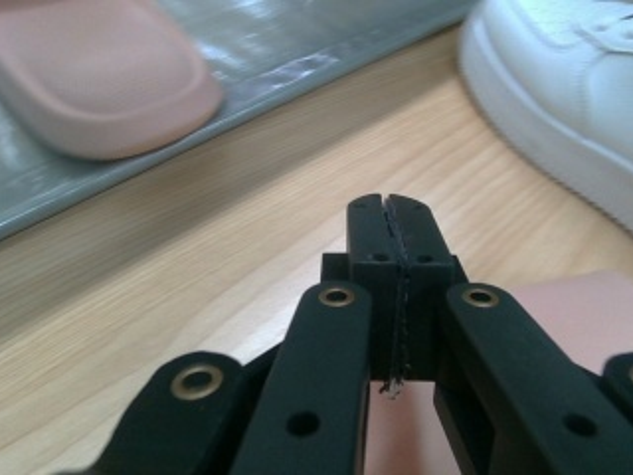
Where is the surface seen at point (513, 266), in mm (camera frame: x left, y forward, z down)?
(-100, 209, 15)

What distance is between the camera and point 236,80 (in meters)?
0.263

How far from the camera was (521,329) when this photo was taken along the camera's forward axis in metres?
0.066

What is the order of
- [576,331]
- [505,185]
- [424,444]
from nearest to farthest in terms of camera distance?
[424,444] < [576,331] < [505,185]

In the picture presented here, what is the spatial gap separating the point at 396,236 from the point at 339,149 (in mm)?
152

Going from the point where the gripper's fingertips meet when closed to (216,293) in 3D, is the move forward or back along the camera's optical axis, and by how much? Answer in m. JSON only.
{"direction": "forward", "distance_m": 0.082}

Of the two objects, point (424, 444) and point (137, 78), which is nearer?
point (424, 444)

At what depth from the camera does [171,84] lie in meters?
0.211

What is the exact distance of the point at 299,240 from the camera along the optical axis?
0.681ft

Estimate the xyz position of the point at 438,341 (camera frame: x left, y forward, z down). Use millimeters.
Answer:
(-25, 85, 21)

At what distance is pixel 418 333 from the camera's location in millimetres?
87

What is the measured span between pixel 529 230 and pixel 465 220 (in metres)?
0.036

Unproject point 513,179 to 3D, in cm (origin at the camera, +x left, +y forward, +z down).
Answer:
(-11.6, 24.2, -3.4)

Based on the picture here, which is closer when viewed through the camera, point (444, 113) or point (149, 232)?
point (149, 232)

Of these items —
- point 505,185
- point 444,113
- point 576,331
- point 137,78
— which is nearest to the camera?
point 576,331

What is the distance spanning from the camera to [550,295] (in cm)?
19.4

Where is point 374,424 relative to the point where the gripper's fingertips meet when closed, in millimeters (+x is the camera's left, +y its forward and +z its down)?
(-8, 54, 75)

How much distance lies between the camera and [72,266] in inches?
7.53

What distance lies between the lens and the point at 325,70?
27.6cm

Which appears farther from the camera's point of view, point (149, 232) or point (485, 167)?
point (485, 167)

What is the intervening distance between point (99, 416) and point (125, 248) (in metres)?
0.071

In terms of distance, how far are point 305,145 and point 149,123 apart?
0.265 feet

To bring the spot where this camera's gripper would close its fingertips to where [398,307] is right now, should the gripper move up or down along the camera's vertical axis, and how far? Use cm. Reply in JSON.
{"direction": "down", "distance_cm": 1.9}

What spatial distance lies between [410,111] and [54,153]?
19.6 cm

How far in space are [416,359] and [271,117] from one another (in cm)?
19.5

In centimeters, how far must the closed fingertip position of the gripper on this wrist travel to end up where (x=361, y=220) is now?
0.4

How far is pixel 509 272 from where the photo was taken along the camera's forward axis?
20.7 cm
